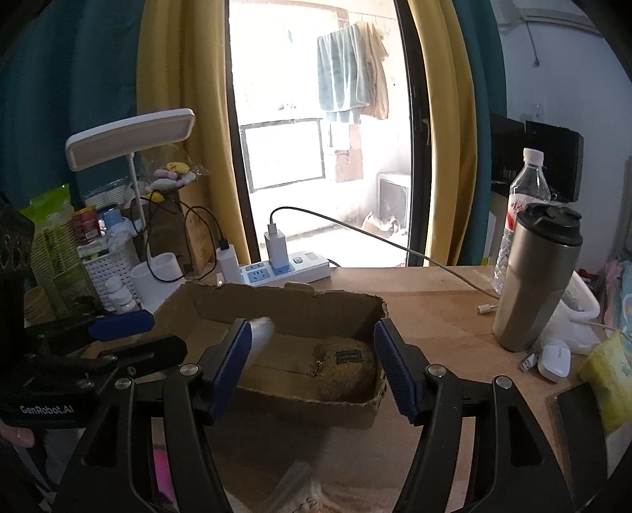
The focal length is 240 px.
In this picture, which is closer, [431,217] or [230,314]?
[230,314]

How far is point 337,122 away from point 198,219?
4.377ft

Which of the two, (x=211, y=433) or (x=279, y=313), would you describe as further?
(x=279, y=313)

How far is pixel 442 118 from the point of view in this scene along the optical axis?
645mm

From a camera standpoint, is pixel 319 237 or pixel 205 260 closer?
pixel 205 260

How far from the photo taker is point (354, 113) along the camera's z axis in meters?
1.36

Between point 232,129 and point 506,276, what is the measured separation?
2.339 ft

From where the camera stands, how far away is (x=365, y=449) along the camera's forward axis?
0.16 metres

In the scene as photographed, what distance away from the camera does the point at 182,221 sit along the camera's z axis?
0.40 m

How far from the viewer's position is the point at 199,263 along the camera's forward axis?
1.517 feet

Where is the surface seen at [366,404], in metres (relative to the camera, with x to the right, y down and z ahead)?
(0.038, 0.101, 0.143)

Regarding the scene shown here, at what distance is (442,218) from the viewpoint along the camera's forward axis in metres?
0.81

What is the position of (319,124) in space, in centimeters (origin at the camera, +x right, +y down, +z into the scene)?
(5.3, -95.6, 155.2)

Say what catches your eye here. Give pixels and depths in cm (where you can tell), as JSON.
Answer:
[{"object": "steel tumbler", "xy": [533, 280]}, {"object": "brown fuzzy plush", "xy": [345, 367], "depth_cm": 20.8}, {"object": "shallow cardboard box", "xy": [276, 300], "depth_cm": 28.0}, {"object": "desk lamp", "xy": [130, 134], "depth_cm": 17.6}]

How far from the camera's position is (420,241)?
46.89 inches

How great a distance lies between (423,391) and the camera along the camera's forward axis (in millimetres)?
68

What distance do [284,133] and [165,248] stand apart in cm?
155.5

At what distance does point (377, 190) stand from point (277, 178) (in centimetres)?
79.3
